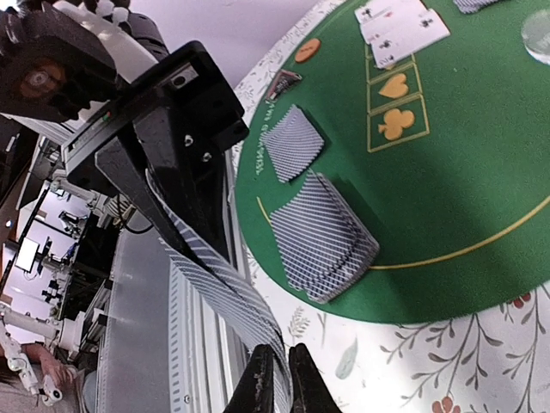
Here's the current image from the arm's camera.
the surface at x=82, y=272–the surface at x=314, y=342 distance (inches):
142.3
the surface at x=300, y=331–the surface at x=103, y=89 distance (inches):
7.9
the surface at x=431, y=208–the surface at x=412, y=211 distance (inches):
0.5
the surface at x=412, y=211 depth value (inches):
7.1
the surface at x=314, y=342 camera range (inches):
7.6
